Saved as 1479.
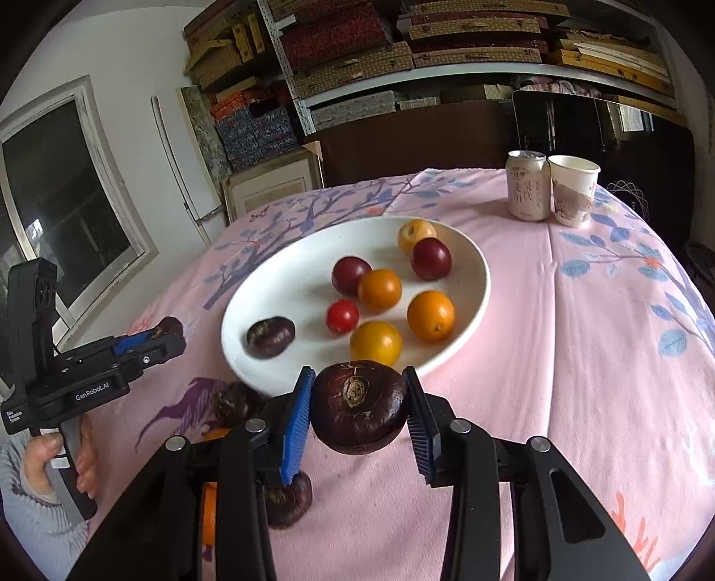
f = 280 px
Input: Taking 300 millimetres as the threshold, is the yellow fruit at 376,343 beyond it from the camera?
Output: No.
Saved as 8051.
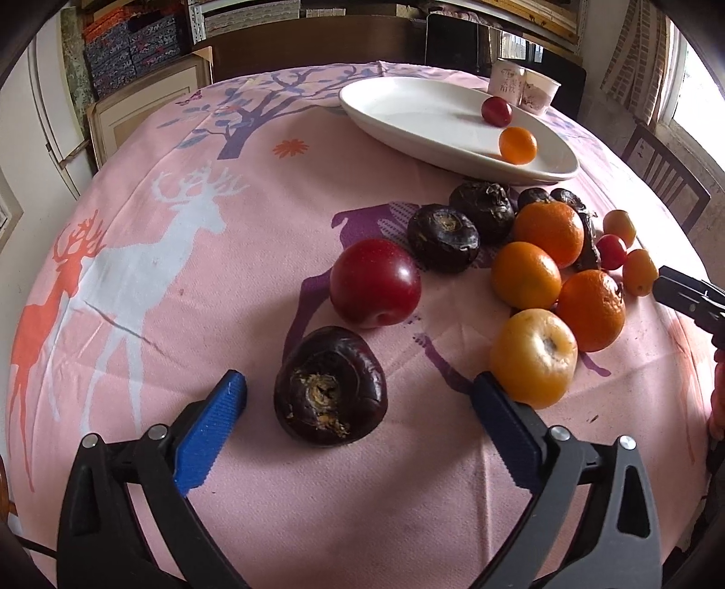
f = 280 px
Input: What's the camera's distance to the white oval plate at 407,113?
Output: 260 millimetres.
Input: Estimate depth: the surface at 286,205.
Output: 176 millimetres.
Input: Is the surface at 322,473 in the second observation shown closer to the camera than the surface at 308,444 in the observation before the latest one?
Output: Yes.
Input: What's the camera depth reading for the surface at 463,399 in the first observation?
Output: 169 millimetres.
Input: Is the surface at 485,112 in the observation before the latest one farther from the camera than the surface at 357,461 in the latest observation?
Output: Yes.
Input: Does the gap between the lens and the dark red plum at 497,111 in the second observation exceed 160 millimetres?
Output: Yes.
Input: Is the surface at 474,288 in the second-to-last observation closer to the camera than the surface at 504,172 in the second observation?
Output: No.
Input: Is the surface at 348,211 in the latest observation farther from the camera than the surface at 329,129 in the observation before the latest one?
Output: No.
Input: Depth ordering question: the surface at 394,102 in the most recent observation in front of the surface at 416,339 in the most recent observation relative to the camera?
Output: No.
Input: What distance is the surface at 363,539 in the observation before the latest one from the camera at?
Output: 114 millimetres.
